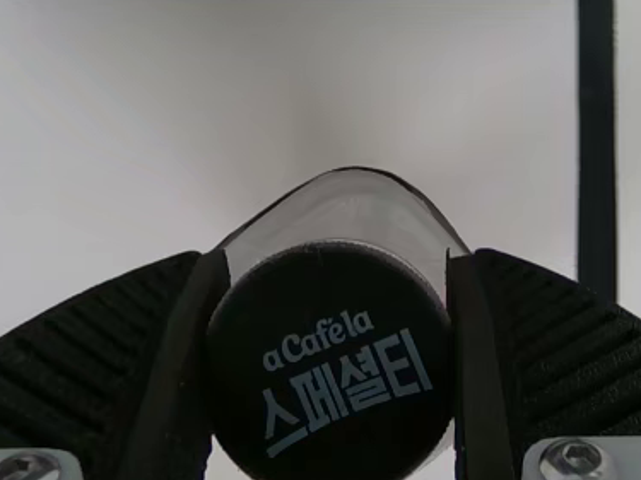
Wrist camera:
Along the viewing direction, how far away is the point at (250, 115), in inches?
About 12.7 in.
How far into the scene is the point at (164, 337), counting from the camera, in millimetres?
About 95 mm.
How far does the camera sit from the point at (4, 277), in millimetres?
About 325 mm.
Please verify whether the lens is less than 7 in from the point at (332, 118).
No.
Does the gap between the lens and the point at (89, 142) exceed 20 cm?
Yes.
